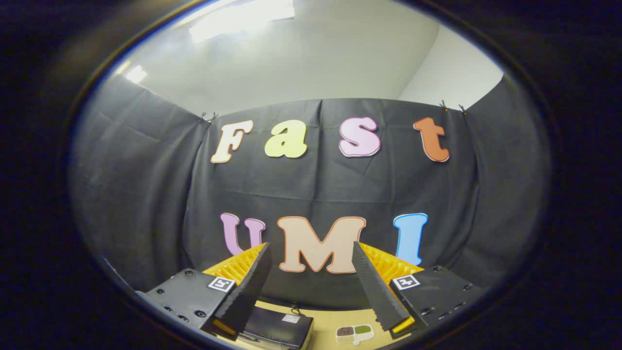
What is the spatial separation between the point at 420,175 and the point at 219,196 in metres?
1.016

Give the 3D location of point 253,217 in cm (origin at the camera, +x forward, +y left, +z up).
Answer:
(69.0, 28.6, -19.1)

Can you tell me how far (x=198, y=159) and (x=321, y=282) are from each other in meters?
1.096

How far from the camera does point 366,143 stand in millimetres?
704

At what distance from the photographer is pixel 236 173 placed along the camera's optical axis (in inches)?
30.27

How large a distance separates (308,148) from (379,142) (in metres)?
0.344

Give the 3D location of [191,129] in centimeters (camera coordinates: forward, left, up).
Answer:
(81.3, 87.6, 42.4)

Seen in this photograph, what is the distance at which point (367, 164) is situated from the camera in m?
0.675

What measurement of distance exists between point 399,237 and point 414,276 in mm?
624

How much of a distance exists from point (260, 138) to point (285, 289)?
89.8 cm

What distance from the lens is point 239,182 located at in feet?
2.466

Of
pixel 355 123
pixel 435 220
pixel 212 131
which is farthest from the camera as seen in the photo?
pixel 212 131

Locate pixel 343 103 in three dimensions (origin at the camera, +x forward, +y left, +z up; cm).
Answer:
(79.1, -16.2, 50.2)

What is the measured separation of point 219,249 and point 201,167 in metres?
0.582

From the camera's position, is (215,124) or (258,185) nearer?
(258,185)

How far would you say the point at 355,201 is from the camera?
63.9 cm

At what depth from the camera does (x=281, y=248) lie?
63.4 cm

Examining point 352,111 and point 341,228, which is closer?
point 341,228

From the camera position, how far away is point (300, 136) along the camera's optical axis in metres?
0.767

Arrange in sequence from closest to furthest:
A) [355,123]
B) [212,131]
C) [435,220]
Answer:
[435,220], [355,123], [212,131]

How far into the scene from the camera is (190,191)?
0.795m

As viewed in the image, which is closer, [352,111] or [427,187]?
[427,187]

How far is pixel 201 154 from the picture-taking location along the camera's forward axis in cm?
86.5
